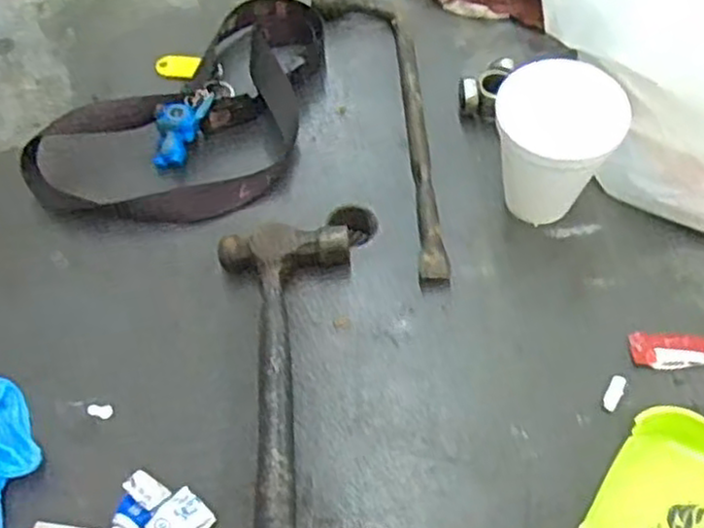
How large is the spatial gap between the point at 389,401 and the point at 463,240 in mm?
127

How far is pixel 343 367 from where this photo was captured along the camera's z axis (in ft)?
1.556

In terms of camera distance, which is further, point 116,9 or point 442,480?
point 116,9

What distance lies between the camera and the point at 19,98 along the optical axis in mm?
600

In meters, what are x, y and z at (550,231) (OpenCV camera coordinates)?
(0.140, -0.023, 0.520)

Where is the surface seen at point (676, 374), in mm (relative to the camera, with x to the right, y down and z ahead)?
(203, 69, 457)

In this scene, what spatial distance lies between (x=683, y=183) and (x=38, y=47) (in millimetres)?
523

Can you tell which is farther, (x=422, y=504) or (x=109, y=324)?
(x=109, y=324)

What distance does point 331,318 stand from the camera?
0.488 metres

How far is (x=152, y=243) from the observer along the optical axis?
1.720ft

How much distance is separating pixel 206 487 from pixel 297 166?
0.811 feet

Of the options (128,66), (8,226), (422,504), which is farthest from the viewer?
(128,66)

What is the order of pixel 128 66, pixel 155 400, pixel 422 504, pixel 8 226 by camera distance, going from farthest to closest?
pixel 128 66, pixel 8 226, pixel 155 400, pixel 422 504

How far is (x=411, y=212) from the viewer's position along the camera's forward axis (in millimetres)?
527

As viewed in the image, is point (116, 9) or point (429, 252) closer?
point (429, 252)

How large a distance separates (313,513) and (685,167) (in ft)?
1.053

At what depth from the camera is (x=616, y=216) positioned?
519 mm

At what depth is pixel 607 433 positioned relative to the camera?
0.438 m

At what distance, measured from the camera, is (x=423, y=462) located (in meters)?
0.439

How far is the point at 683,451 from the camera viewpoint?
0.417 m

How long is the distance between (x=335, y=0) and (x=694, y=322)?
14.85 inches

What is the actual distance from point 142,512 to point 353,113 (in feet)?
1.095

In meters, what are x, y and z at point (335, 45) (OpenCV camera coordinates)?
(-0.014, -0.183, 0.621)
